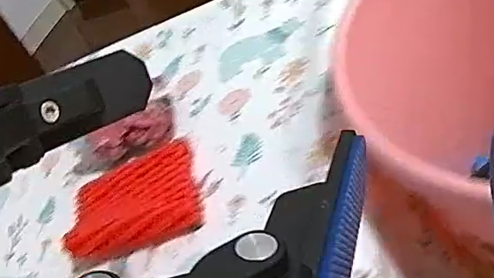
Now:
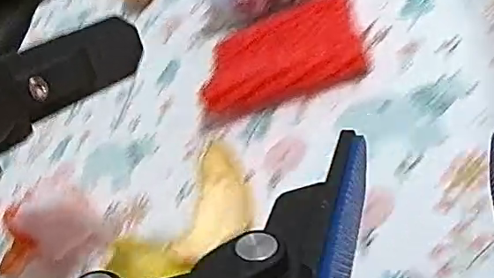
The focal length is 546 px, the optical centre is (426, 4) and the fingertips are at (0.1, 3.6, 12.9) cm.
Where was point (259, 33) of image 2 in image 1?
[116, 178]
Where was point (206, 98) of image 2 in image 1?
[70, 244]
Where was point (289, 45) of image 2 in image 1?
[138, 193]
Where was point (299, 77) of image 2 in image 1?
[144, 227]
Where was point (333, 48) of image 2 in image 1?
[171, 199]
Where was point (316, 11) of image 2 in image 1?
[161, 158]
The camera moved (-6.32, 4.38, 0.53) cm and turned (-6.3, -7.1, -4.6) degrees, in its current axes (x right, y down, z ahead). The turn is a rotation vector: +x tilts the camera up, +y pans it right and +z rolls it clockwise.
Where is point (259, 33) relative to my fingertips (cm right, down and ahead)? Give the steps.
Same point in image 1: (116, 178)
Lens distortion: too large to triangulate
Estimated depth ≈ 30.0 cm
Right of the camera ≈ -9.5 cm
Down from the camera ≈ 1.6 cm
From the fingertips = (right, down, depth) - fingertips = (-9.5, 1.6, 30.0) - (0.1, 3.6, 12.9) = (-9.6, -2.0, 17.1) cm
Between the fingers? no
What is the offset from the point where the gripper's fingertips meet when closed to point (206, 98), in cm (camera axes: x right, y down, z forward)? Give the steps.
Same point in image 1: (70, 244)
Lens distortion: too large to triangulate
Estimated depth ≈ 27.2 cm
Right of the camera ≈ -11.7 cm
Down from the camera ≈ 5.0 cm
From the fingertips = (right, down, depth) - fingertips = (-11.7, 5.0, 27.2) - (0.1, 3.6, 12.9) = (-11.8, 1.4, 14.3) cm
Between the fingers? no
